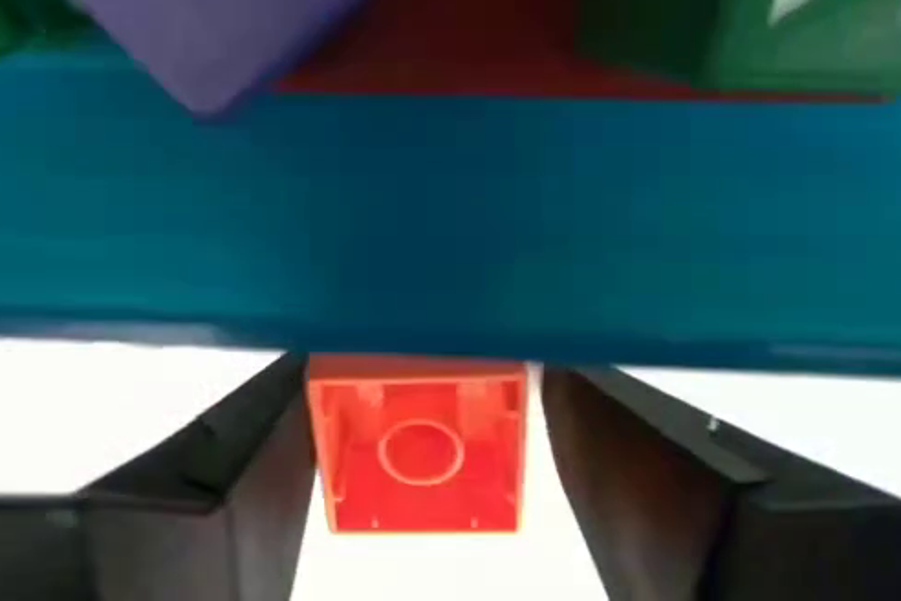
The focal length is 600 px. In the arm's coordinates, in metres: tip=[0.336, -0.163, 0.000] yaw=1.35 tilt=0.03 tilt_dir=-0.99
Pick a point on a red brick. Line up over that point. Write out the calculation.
Red brick: at (420, 449)
Spot straight below the gripper: (423, 374)
Error right in the image ≈ -0.002 m
Error up in the image ≈ -0.002 m
Image right, in the arm's axes = (cos(yaw), sin(yaw)) = (cos(1.35), sin(1.35)) = (0.219, 0.976)
Image up, in the arm's axes = (-sin(yaw), cos(yaw)) = (-0.976, 0.219)
Move = error right × image right + error up × image up = -0.002 × (0.219, 0.976) + (-0.002) × (-0.976, 0.219) = (0.002, -0.002) m
Goal = tip + move = (0.336, -0.163) + (0.002, -0.002) = (0.338, -0.165) m
Length of the move = √(0.002² + (-0.002)²) = 0.003 m
Lined up before moving (within 0.02 m)? 0.003 < 0.02, so yes
